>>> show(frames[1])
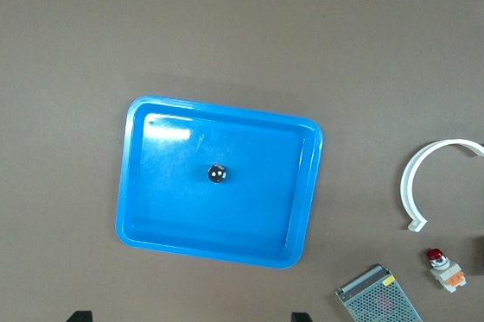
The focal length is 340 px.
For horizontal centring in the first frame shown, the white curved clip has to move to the left.
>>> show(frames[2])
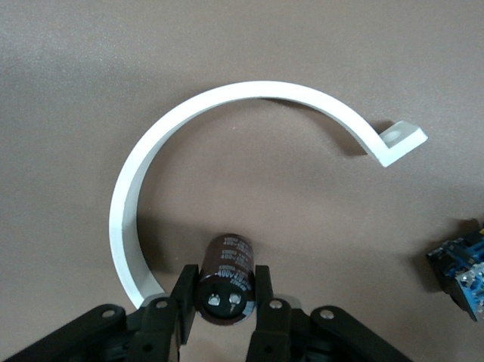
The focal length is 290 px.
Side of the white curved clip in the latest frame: left.
